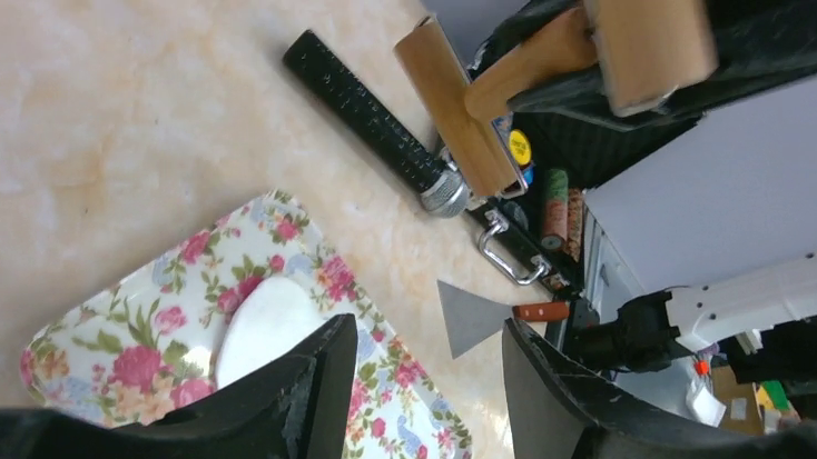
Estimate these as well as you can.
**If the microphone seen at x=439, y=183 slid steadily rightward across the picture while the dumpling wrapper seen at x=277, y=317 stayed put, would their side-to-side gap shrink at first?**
no

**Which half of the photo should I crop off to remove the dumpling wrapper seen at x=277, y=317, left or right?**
left

